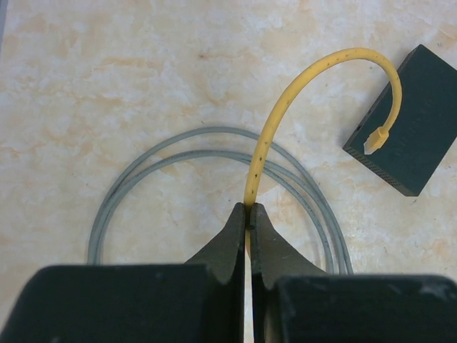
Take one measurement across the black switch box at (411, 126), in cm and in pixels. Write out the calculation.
Actual size ≈ 16.1 cm
Edge pixels: (377, 175), (452, 68)
Apparent size = sqrt((452 - 377)^2 + (175 - 68)^2) = 131 px
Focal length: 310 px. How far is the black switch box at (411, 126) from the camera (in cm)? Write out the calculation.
Depth = focal length * actual size / apparent size = 310 * 16.1 / 131 = 38.1 cm
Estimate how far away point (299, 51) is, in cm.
38.9
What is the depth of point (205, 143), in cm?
37.1
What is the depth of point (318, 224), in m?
0.351
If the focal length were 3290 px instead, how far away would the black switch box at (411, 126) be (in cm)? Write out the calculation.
Depth = focal length * actual size / apparent size = 3290 * 16.1 / 131 = 404.3 cm
